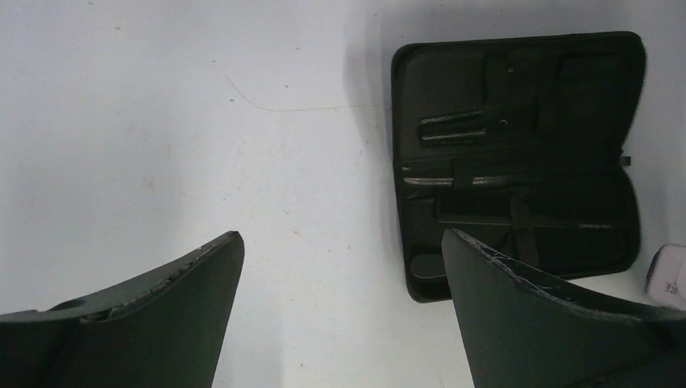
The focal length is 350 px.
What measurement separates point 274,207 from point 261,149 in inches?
1.94

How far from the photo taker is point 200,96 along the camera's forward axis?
0.927 feet

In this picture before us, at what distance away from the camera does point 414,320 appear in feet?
0.98

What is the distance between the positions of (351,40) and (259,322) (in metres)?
0.25

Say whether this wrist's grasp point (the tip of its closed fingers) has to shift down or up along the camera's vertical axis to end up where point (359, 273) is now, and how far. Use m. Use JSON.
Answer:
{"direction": "down", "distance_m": 0.048}

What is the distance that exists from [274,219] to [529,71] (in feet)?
0.79

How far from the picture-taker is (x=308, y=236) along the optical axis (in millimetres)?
290

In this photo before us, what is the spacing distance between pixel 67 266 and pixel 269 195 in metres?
0.16

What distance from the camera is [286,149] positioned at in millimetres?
290

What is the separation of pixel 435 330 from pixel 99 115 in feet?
1.08

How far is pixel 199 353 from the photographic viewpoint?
0.10 metres

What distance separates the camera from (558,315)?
0.223 feet

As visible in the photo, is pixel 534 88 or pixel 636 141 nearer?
pixel 534 88

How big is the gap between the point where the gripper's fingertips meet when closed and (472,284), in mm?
57

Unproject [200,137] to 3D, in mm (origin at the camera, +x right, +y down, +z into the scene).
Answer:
(-118, -46, 282)

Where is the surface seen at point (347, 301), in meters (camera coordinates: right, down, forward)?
(0.002, 0.090, 0.292)

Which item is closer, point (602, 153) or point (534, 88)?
point (534, 88)

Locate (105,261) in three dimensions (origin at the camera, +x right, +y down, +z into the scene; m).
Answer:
(-0.188, 0.053, 0.270)

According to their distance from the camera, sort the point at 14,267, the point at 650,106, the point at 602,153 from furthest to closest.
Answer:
the point at 650,106 → the point at 602,153 → the point at 14,267

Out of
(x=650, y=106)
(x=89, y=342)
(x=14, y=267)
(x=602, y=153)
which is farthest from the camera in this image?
(x=650, y=106)

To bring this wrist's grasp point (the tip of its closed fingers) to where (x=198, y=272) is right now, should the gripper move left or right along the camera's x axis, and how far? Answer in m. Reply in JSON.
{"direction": "left", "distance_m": 0.042}

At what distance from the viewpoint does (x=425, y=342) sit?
0.980 feet

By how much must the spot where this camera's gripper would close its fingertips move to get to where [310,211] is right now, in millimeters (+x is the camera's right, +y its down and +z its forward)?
(-28, -5, 142)

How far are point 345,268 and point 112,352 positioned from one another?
0.23 meters

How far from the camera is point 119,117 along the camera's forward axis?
27.5 centimetres

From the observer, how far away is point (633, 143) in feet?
1.08
